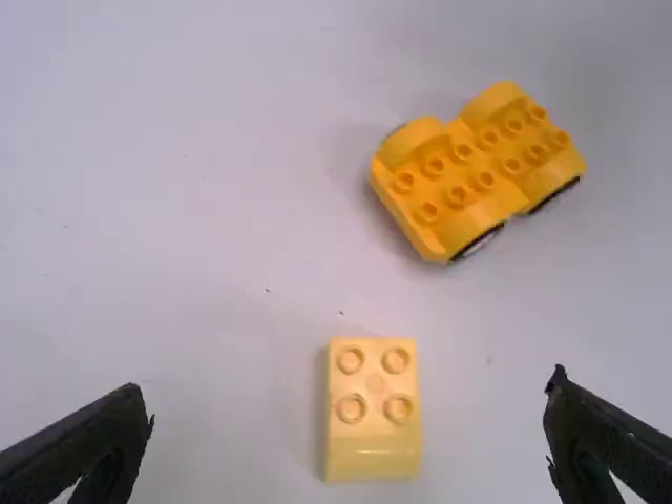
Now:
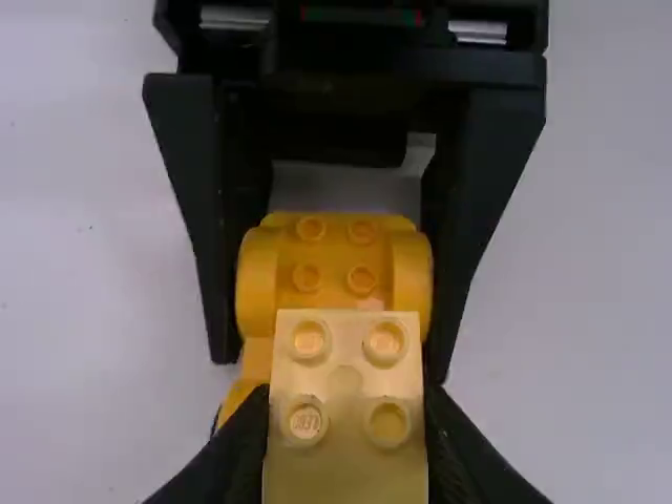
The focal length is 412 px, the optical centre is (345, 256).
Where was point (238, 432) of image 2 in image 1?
on the gripper
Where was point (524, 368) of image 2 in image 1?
[592, 202]
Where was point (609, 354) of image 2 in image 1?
[646, 214]
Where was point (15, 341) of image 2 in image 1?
[281, 77]
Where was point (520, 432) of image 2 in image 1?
[580, 232]
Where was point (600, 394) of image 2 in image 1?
[634, 232]
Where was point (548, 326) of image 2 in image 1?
[613, 187]
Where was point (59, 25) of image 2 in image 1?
out of view
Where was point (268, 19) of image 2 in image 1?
out of view
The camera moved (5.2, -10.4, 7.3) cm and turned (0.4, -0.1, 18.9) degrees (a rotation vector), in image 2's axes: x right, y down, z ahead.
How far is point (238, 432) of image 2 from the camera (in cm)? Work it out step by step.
In image 1: it moves with the camera, so can't triangulate
Estimated depth ≈ 6.9 cm
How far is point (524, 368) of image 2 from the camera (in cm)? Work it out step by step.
In image 1: (592, 202)
Lens distortion: small
Corrected for the turn = (592, 202) rotated by (-0.4, 0.1, -18.9) degrees = (562, 128)
Disparity in y = 128 − 368 = -240 px
Pixels from centre = 128 − 256 = -128 px
Depth = (focal length × move down − pixels from centre × move ahead) / disparity = (412 × (-10.4) − (-128) × 7.3) / (-240) = (-4284.8 − (-934.4)) / (-240) = -3350.4 / (-240) = 14.0 cm
